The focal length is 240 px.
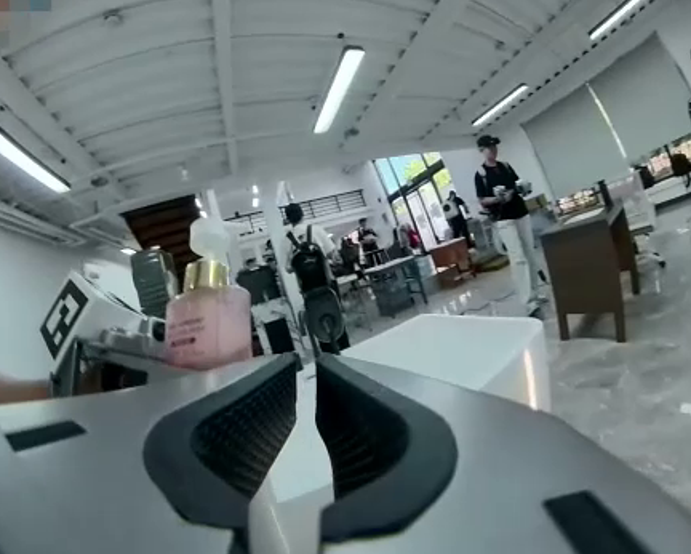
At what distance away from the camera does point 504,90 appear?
2.975 meters

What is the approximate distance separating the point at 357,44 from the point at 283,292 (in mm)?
3148

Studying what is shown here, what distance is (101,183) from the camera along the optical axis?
1604 millimetres

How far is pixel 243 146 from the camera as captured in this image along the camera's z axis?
273.0cm

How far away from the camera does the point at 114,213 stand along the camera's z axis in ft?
8.169

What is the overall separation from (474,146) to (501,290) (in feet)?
12.153

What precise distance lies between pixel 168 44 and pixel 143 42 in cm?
19.7

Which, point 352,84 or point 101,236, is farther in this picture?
point 101,236

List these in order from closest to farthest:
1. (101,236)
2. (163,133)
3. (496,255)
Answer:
1. (163,133)
2. (101,236)
3. (496,255)

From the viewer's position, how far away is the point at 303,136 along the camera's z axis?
3.045m

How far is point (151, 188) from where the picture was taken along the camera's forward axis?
2597 mm

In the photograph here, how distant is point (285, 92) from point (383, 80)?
1203mm

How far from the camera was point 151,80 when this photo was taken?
1.186 meters

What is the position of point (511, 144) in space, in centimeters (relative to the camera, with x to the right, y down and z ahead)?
(380.7, -275.1, 450.1)

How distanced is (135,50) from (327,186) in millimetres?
4466

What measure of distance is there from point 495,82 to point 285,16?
330.9 centimetres

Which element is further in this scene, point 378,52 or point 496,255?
point 496,255

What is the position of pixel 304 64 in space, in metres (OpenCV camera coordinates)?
(-0.314, -2.002, 1.749)

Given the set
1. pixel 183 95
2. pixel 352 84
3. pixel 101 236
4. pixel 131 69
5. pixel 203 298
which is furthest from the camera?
pixel 101 236

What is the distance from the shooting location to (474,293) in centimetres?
332.5

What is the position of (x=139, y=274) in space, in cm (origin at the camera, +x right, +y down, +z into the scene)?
(-289.4, 5.5, 269.5)

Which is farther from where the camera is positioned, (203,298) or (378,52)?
(378,52)

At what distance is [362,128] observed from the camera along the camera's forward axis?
3085 mm
